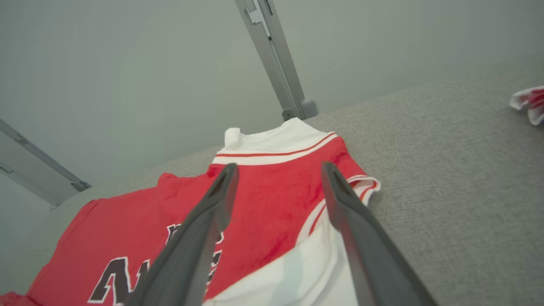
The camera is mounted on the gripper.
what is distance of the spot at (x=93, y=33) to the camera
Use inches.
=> Roughly 19 inches.
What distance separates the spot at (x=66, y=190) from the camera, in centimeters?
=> 78 centimeters from the camera.
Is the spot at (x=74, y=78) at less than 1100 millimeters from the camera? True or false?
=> true
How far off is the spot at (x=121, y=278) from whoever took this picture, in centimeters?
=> Approximately 20 centimeters.
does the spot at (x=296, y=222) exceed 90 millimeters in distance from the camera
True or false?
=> true
